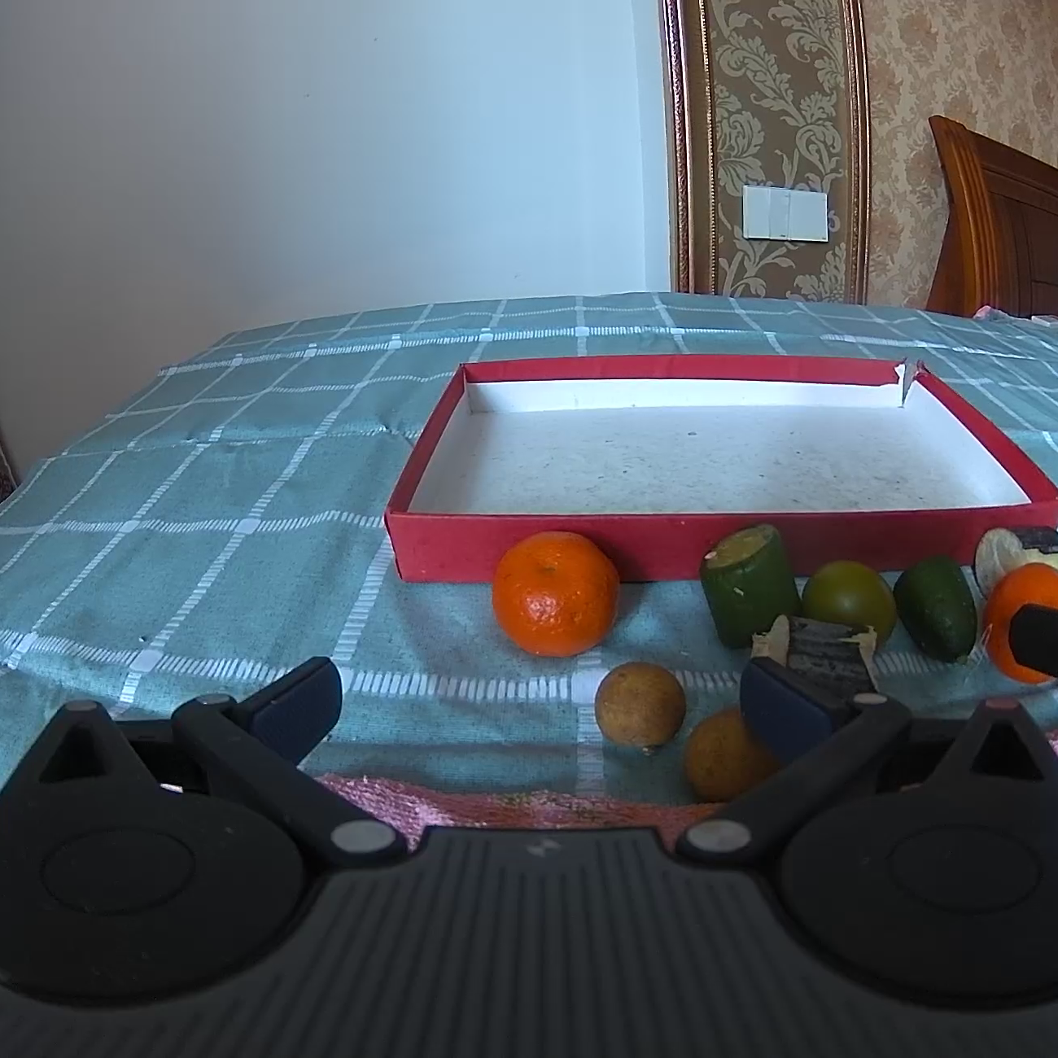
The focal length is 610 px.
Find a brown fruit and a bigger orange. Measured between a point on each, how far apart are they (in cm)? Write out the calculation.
Brown fruit: at (637, 699), depth ≈ 16.8 cm
Bigger orange: at (556, 585), depth ≈ 19.5 cm
Gap across the image ≈ 3.8 cm
Depth gap = 19.5 - 16.8 = 2.7 cm
Straight-line distance = √(gap across the image² + depth gap²) = √(3.8² + 2.7²) = 4.7 cm
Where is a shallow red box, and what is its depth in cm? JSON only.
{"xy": [650, 456], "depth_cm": 32.8}
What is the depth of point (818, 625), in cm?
16.6
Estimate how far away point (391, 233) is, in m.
0.84
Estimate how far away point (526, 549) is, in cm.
20.6
